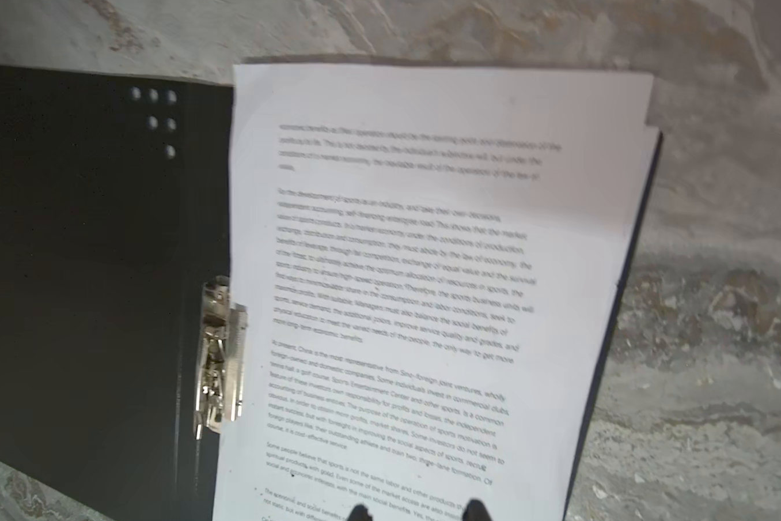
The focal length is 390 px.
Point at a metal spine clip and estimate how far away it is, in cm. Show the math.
Location: (221, 315)
Edge pixels: (216, 432), (226, 276)
Size in the image = √((226 − 216)² + (432 − 276)²) = 156 px
Physical size ≈ 10.0 cm
Depth = focal length × physical size ÷ size in the image = 390 × 10.0 ÷ 156 = 25.0 cm
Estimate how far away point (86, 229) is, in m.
0.274
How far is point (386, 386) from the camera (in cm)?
21.8
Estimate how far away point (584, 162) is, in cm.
17.3
